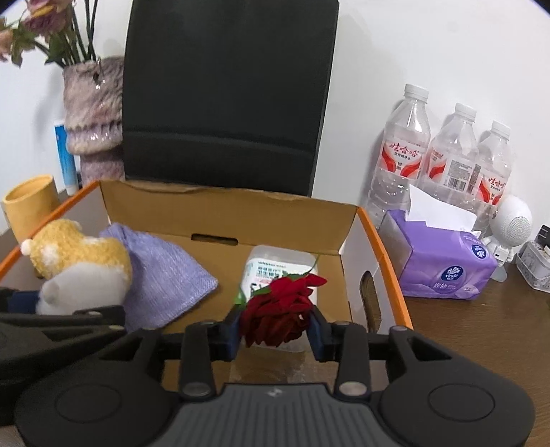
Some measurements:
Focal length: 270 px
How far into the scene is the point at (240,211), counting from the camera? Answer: about 0.301 m
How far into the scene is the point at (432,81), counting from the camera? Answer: about 0.290 m
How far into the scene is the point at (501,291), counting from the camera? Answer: about 0.293 m
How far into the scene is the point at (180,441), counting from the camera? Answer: about 0.035 m
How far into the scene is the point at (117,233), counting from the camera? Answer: about 0.245 m
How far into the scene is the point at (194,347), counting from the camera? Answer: about 0.073 m
